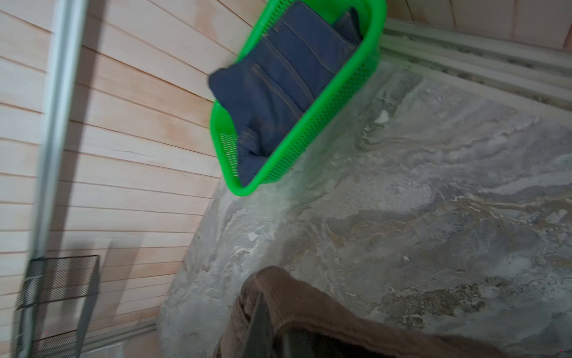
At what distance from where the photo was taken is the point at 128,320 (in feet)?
2.680

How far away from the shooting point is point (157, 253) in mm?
720

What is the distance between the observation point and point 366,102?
37.2 centimetres

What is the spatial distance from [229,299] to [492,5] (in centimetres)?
67.7

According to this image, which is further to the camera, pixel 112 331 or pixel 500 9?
pixel 112 331

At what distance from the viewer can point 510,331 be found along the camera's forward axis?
0.783 feet

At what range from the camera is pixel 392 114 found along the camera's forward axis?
342mm

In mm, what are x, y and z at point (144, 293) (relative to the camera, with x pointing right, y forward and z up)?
(-526, 785, -397)

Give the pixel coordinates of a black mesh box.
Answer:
[53,292]

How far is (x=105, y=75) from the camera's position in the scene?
1.346 feet

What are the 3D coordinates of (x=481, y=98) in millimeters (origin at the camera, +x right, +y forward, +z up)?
(231, 278, 90)

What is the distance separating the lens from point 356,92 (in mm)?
380

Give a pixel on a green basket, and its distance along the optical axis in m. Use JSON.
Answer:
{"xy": [312, 122], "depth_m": 0.360}

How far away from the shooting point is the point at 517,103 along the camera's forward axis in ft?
0.847

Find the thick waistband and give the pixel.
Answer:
[312, 313]

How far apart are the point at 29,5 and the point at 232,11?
13.03 inches

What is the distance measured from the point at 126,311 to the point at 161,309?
0.388 feet

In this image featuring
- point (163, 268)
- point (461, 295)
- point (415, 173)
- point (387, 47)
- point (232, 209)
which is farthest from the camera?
point (163, 268)

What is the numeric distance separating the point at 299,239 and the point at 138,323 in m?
0.877

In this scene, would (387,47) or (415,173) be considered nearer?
(415,173)
